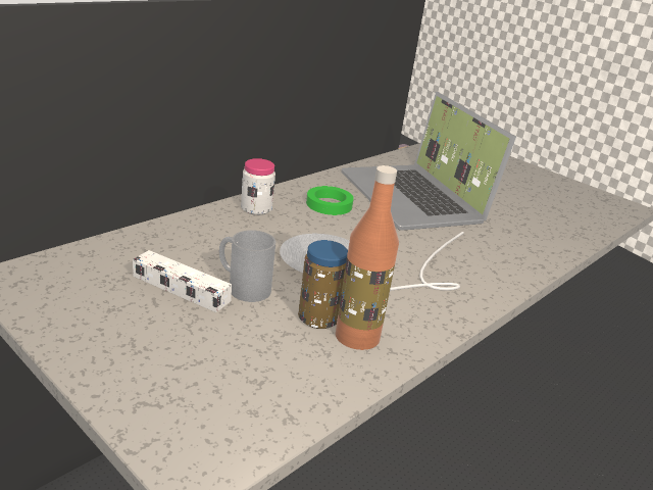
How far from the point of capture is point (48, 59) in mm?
1269

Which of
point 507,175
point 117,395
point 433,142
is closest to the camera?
point 117,395

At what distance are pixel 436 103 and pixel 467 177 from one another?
247mm

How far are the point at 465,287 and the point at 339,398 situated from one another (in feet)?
1.432

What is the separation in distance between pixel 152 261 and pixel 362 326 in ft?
1.302

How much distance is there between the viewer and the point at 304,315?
1.087 metres

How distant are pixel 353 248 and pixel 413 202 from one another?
61.9cm

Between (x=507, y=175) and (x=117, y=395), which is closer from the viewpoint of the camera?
(x=117, y=395)

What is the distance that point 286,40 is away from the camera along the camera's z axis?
170.8 centimetres

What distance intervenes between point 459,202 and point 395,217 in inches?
8.45

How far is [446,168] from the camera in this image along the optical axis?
5.480ft

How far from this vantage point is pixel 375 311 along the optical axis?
3.366 ft

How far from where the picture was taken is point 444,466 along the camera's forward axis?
1.971 m

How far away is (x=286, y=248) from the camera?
1.292m

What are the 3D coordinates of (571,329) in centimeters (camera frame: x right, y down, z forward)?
(102.3, 35.1, 272.5)

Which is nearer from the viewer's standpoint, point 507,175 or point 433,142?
point 433,142

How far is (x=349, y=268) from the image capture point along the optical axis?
1.007 m

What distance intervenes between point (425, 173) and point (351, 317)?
81.8 centimetres

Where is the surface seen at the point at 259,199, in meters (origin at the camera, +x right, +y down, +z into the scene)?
(-0.147, -0.100, 1.418)

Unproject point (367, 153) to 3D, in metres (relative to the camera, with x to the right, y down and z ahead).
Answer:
(0.139, -0.308, 2.185)

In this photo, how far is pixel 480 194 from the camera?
60.94 inches

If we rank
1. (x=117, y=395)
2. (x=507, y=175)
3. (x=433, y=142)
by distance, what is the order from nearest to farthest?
1. (x=117, y=395)
2. (x=433, y=142)
3. (x=507, y=175)
